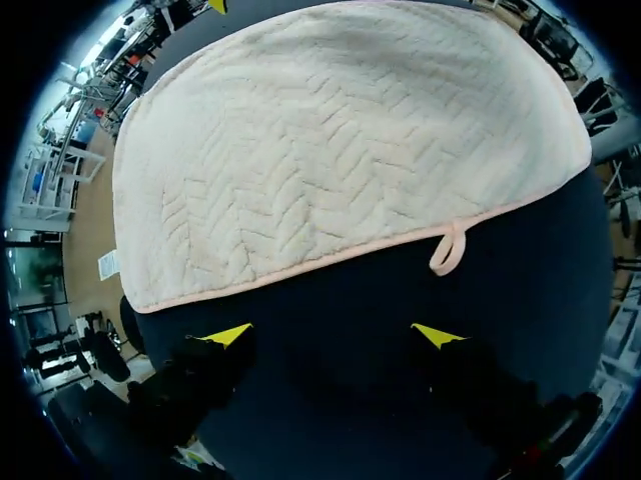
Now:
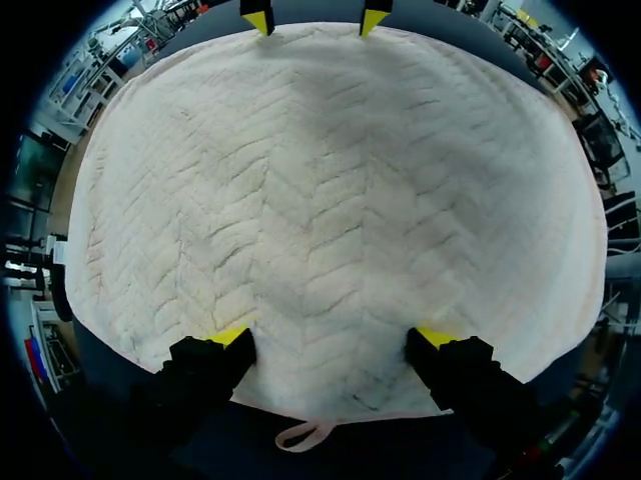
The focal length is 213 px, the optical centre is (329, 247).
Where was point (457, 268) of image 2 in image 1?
[468, 107]
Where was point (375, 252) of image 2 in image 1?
[422, 104]
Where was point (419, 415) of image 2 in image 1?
[506, 206]
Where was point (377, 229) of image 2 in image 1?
[417, 94]
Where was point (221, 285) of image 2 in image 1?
[341, 144]
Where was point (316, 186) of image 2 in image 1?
[373, 82]
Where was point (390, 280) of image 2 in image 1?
[438, 115]
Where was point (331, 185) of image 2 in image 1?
[381, 80]
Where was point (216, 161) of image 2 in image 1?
[297, 87]
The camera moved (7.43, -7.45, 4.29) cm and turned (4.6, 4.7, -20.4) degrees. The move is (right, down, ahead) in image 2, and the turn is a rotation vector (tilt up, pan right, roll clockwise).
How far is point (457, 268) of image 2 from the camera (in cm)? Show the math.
Same point in image 1: (468, 107)
Lens distortion: too large to triangulate
Depth ≈ 9.8 cm
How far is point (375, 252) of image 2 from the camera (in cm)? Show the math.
Same point in image 1: (422, 104)
Lens distortion: too large to triangulate
Depth ≈ 9.9 cm
